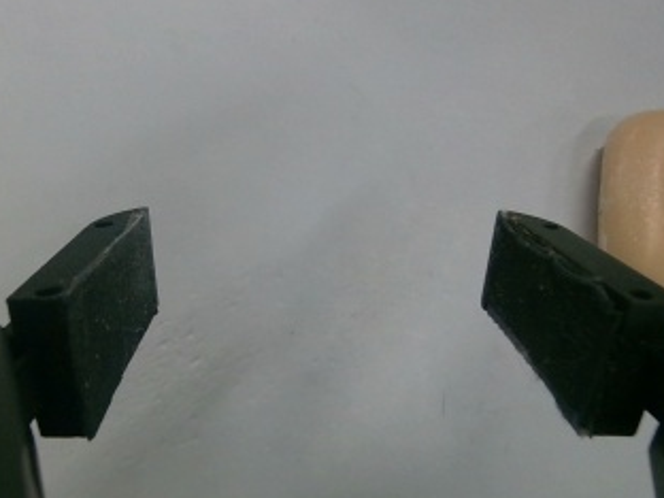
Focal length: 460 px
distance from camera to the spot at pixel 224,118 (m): 0.193
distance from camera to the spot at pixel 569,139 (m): 0.215
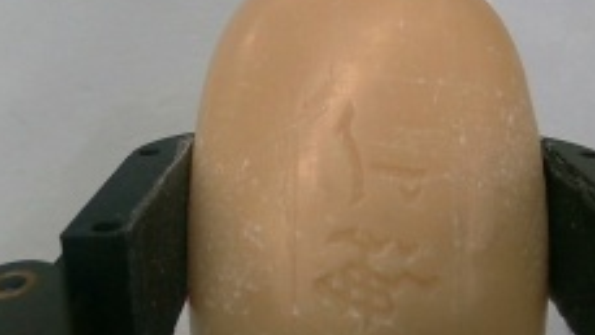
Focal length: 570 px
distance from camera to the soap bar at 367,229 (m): 0.075
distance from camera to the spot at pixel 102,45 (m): 0.171
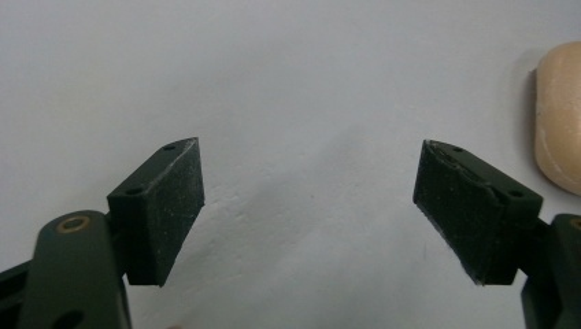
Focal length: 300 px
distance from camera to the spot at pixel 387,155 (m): 0.150
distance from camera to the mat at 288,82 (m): 0.162
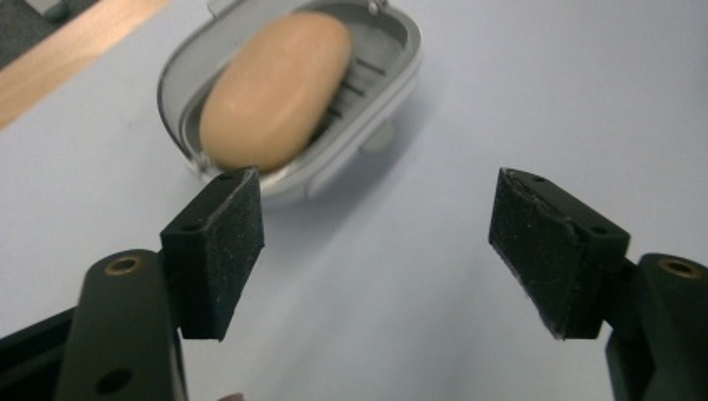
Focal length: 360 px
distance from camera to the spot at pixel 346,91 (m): 0.175
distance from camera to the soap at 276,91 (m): 0.153
